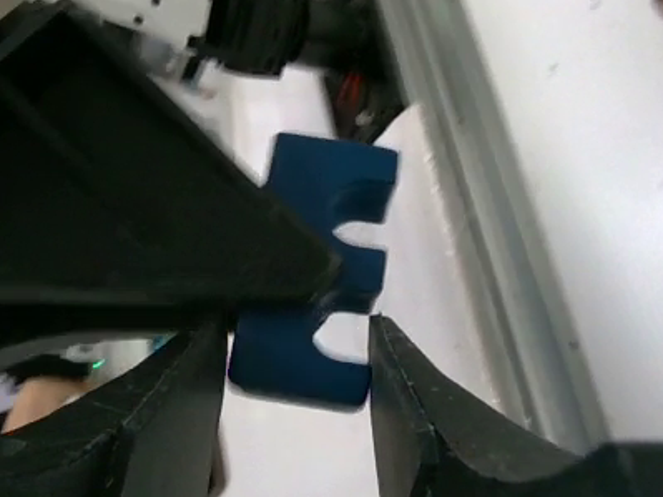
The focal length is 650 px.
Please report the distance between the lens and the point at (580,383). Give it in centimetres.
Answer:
34.6cm
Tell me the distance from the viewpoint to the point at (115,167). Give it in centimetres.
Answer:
13.6cm
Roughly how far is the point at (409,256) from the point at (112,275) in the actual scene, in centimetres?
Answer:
35.6cm
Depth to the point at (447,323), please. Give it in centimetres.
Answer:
43.1cm
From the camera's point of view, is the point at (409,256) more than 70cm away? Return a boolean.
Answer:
False
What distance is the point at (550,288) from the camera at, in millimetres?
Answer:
370mm
